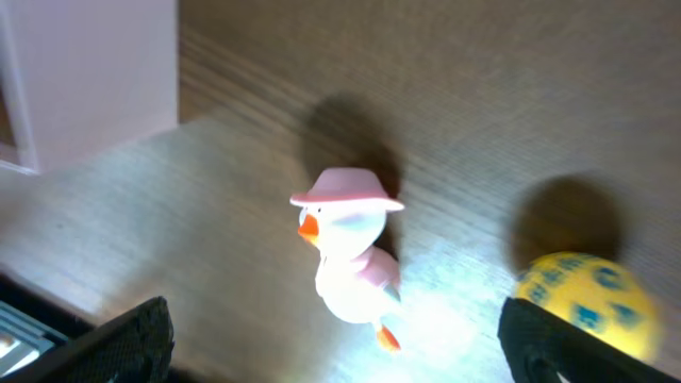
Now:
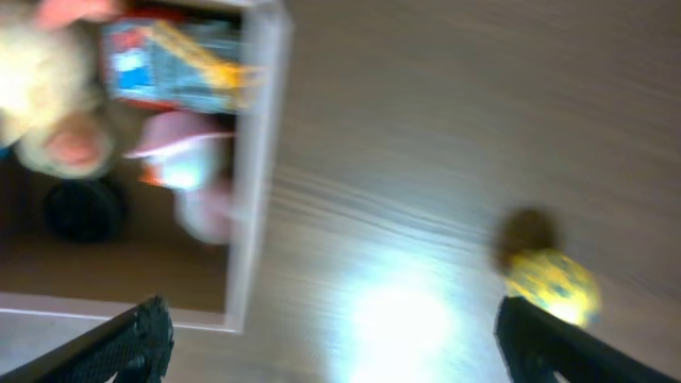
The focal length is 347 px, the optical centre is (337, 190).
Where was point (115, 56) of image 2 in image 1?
out of view
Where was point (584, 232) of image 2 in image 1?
[673, 246]
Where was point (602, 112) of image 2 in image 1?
out of view
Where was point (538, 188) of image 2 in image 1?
[607, 156]
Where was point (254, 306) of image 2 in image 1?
[200, 217]
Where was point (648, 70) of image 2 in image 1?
out of view
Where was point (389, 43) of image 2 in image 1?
out of view
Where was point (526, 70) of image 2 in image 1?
out of view
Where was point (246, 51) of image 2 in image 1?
out of view
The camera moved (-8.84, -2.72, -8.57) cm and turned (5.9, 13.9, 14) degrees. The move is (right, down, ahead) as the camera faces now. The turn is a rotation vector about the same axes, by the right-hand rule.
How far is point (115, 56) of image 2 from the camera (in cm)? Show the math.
Same point in image 1: out of view, so can't triangulate
Depth: about 19.7 cm
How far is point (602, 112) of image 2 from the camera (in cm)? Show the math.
Same point in image 1: out of view, so can't triangulate
Depth: about 30.0 cm
